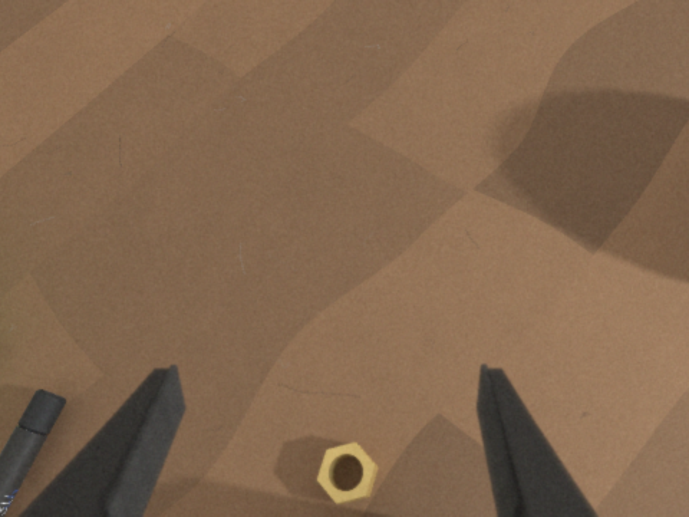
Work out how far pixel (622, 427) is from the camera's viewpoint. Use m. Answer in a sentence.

Pixel (622, 427) has a depth from the camera of 0.182 meters.

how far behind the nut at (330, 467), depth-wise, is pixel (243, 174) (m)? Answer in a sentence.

The distance from the camera to pixel (243, 174) minus the distance to the nut at (330, 467) comes out to 0.060 meters.

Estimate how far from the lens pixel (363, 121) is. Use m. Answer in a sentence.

Looking through the camera, pixel (363, 121) is about 0.248 meters away.

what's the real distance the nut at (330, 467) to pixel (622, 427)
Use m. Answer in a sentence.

A string stretched from the nut at (330, 467) to pixel (622, 427) would measure 0.092 meters.

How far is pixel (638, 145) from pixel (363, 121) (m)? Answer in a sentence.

Going straight from pixel (638, 145) to pixel (363, 121) covers 0.108 meters.

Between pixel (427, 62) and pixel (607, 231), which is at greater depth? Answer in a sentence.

Between pixel (607, 231) and pixel (427, 62), the one that lies farther from the camera is pixel (427, 62).

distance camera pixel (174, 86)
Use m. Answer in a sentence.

The distance from the camera to pixel (174, 86) is 0.274 meters.

